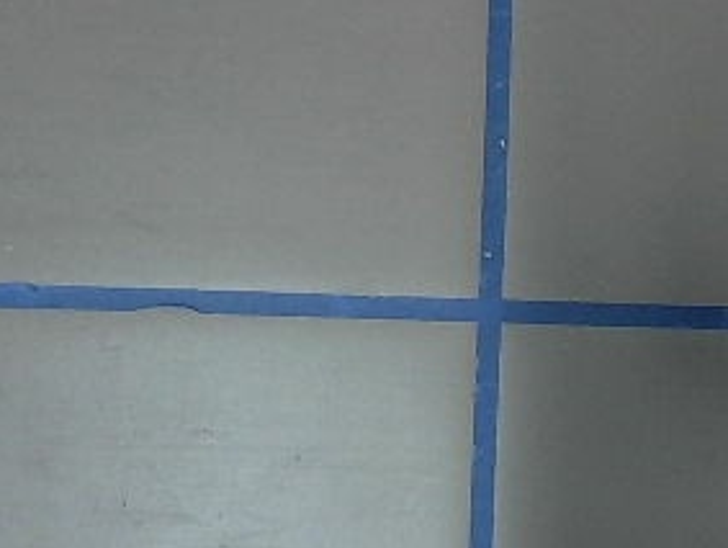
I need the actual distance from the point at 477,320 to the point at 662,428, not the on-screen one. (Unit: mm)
91
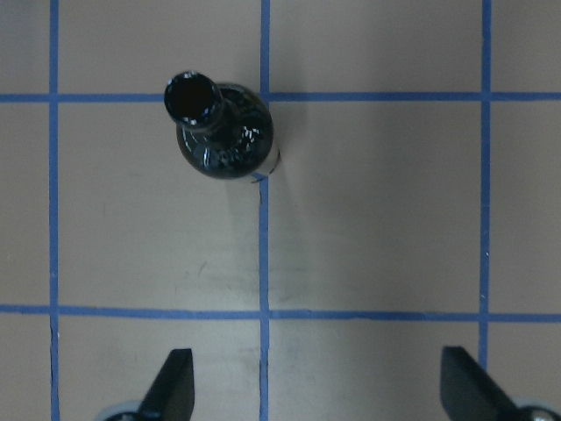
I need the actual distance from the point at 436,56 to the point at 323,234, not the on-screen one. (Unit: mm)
230
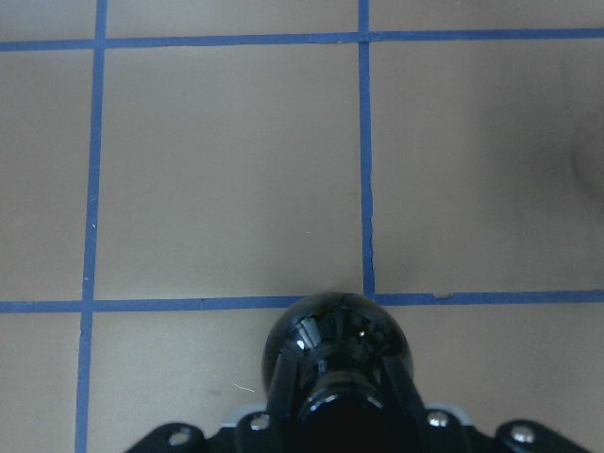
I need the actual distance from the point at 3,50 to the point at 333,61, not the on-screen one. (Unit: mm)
309
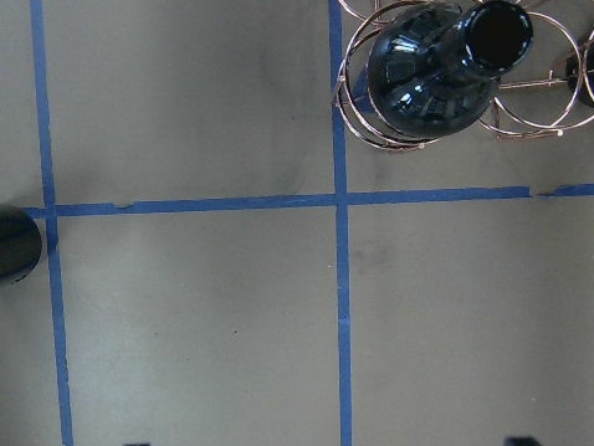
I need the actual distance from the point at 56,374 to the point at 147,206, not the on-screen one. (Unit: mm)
169
